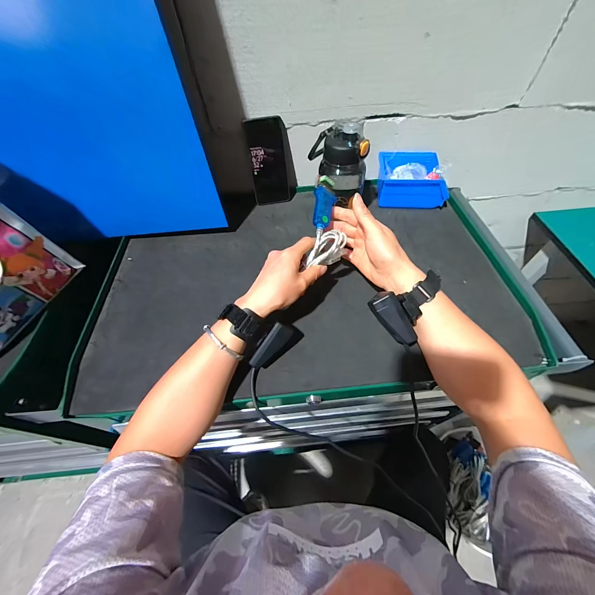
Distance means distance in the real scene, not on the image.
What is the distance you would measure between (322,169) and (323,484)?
1.13m

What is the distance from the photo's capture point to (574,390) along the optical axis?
125.4 centimetres

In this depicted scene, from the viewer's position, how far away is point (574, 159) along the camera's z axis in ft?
2.06

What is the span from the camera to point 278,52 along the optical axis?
17.00 inches

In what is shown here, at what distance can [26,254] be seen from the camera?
410 millimetres

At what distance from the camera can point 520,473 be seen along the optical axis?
0.792ft

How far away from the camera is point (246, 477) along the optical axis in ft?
3.42

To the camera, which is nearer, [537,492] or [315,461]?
[537,492]

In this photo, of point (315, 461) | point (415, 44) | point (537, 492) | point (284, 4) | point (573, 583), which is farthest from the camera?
point (315, 461)

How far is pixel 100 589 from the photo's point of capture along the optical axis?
0.19m

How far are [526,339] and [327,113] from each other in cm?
51.6

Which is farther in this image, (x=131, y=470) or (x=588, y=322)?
(x=588, y=322)

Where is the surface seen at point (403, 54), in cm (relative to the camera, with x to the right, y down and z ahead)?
(18.0, -41.1, 45.2)

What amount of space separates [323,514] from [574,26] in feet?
2.72

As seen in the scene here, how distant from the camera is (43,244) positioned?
428 millimetres

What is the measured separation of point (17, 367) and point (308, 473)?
3.304 feet

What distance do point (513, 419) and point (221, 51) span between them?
661 millimetres

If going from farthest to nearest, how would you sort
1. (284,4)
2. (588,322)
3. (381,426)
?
(588,322), (381,426), (284,4)

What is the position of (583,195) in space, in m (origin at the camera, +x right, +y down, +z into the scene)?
(0.778, -0.275, 0.713)

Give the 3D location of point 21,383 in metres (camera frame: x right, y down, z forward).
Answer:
(-0.455, 0.144, 0.442)

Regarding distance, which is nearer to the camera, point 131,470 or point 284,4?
point 131,470

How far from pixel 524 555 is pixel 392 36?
66.6 cm

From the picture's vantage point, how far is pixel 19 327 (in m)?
0.44
